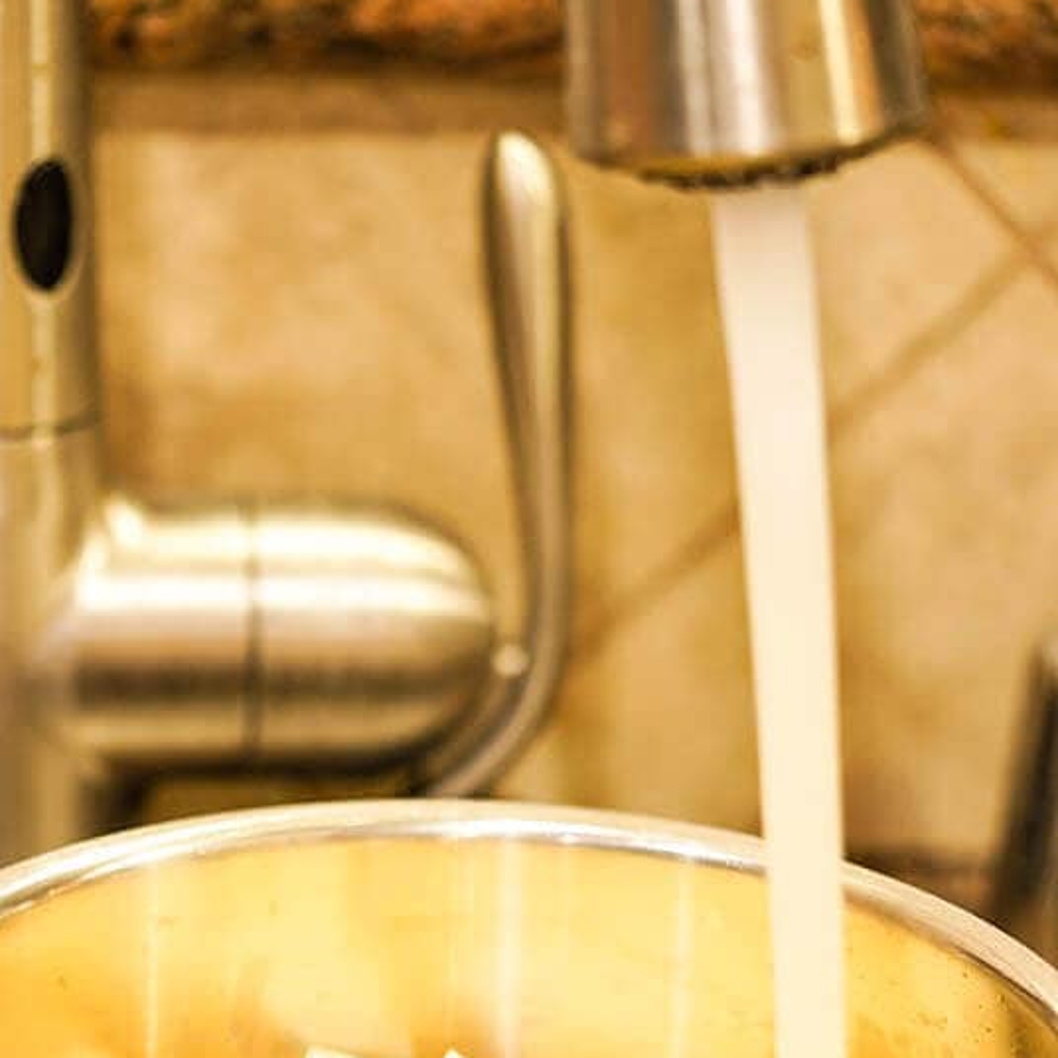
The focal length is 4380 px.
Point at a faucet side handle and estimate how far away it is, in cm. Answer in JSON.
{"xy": [529, 460], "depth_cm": 72.2}
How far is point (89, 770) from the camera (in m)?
0.709
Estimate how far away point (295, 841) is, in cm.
61.0
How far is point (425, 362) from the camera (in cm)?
76.3
